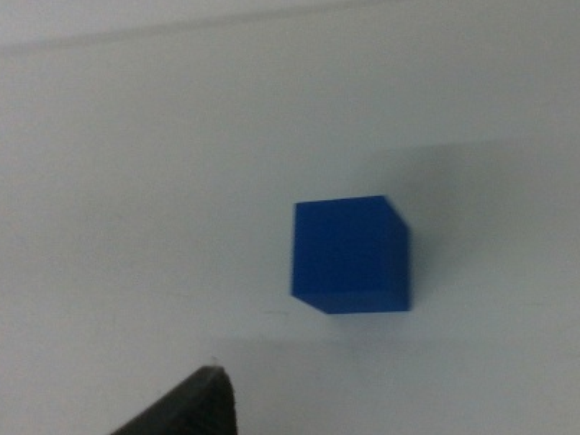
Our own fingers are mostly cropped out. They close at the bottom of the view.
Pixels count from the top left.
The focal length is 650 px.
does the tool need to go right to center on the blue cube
No.
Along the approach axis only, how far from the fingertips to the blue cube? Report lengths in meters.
I'd say 0.200 m.
